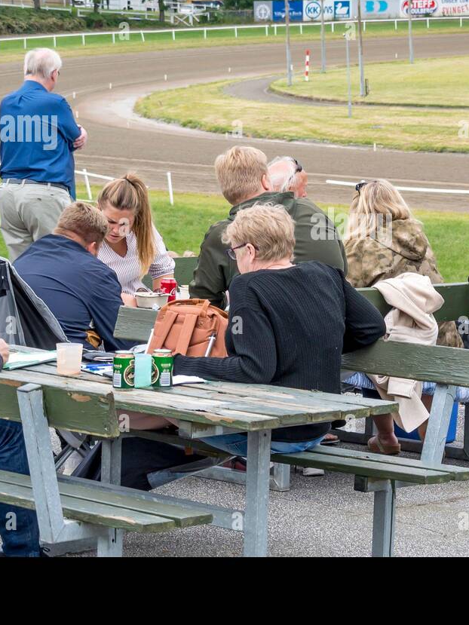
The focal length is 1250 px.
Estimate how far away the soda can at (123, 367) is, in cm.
483.6
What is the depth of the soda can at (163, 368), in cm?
491.0
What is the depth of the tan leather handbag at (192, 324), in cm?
535.9
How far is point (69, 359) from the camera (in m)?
5.098
